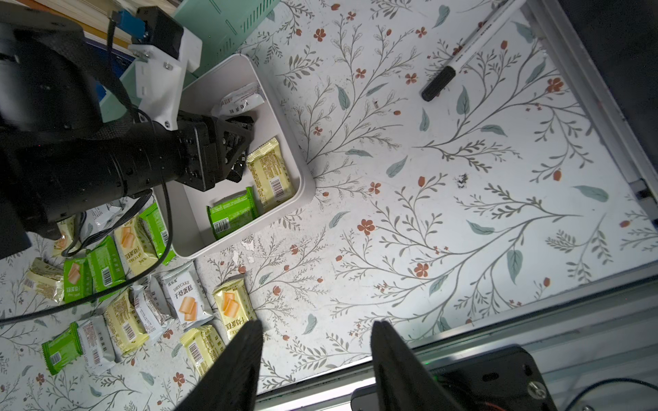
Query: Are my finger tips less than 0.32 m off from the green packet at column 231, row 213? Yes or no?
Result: Yes.
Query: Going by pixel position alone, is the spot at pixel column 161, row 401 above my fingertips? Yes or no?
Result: No.
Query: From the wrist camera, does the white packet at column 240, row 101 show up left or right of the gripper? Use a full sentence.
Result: To line up with the white packet at column 240, row 101, the gripper must shift left.
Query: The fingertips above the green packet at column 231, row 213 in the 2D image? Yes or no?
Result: No.
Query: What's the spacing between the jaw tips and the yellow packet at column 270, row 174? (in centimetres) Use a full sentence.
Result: Right now, the yellow packet at column 270, row 174 is 23.4 cm from the gripper tips.
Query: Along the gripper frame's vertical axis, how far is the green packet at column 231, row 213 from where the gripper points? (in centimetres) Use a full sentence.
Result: The up/down offset of the green packet at column 231, row 213 from the tool axis, in gripper coordinates, is 6.6 cm down.
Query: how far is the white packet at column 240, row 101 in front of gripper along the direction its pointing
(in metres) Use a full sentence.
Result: Along the tool axis, the white packet at column 240, row 101 sits beyond the tool tip by 0.266 m.
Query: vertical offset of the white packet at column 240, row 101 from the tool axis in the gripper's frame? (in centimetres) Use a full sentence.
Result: The gripper's vertical error to the white packet at column 240, row 101, expressed in its own frame, is 6.2 cm up.
